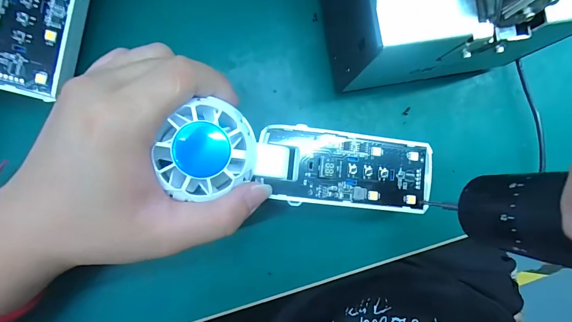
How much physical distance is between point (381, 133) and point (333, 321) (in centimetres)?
15.9

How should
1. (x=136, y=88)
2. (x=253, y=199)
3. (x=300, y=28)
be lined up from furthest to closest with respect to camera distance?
(x=300, y=28)
(x=253, y=199)
(x=136, y=88)

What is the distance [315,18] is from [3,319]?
251 millimetres

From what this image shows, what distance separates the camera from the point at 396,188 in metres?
0.195

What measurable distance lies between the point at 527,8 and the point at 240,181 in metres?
0.163

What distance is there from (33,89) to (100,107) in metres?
0.085

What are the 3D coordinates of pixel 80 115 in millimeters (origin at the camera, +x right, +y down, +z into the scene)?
(-85, -19, 128)

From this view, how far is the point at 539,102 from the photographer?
0.231 metres

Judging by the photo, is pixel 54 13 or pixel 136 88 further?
pixel 54 13

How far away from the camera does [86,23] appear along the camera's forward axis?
0.666ft

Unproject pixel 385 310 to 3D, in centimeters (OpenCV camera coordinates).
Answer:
(8.5, 12.7, 26.2)

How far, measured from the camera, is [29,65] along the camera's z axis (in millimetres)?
178

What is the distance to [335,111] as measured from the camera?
0.221m

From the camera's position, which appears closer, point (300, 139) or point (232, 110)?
point (232, 110)

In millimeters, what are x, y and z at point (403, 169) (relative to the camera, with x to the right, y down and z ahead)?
(75, 5, 197)

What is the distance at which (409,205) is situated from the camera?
0.637ft

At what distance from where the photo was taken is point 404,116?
0.225 metres

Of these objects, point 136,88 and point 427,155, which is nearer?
point 136,88

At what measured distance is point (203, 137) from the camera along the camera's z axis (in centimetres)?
15.2

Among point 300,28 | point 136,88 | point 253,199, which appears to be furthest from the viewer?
point 300,28

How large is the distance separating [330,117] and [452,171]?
98 mm

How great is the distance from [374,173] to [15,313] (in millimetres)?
209

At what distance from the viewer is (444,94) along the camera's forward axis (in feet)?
0.753
